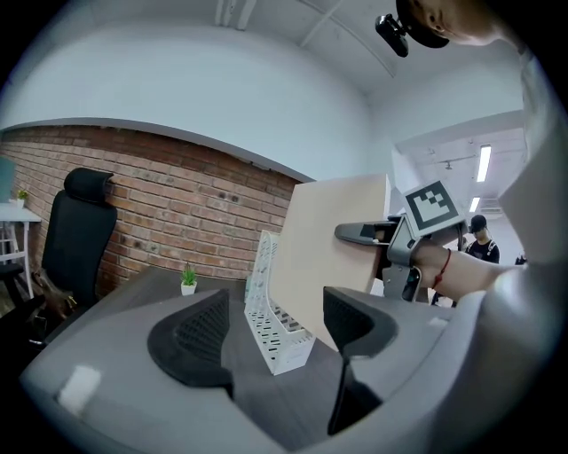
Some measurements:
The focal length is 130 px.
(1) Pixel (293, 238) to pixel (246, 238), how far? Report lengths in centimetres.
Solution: Approximately 47.1cm
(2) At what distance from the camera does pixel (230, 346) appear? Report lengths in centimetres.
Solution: Approximately 25.8cm
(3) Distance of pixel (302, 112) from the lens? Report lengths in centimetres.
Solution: Approximately 75.2cm
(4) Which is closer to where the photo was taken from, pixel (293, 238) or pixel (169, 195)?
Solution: Pixel (293, 238)
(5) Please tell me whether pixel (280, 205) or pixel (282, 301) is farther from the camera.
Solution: Pixel (280, 205)
